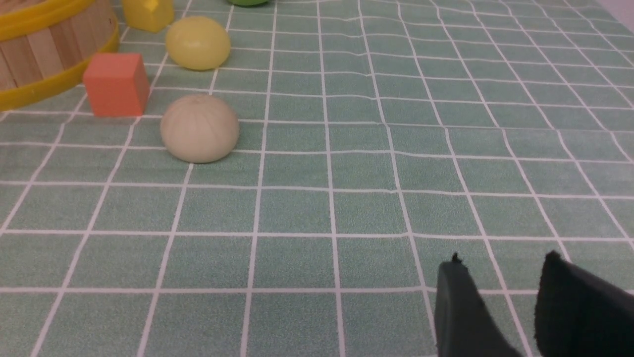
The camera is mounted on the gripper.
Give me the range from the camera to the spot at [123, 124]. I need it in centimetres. 34.5 centimetres.
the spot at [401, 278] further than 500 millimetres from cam No.
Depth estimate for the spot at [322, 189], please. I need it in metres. 0.305 metres.
